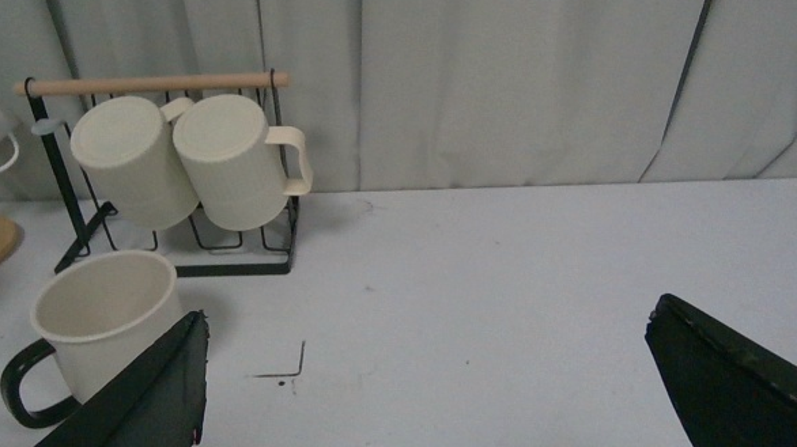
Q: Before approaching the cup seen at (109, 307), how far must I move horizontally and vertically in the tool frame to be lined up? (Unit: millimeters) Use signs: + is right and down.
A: (-206, 219)
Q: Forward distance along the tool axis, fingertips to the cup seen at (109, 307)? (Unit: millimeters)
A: 243
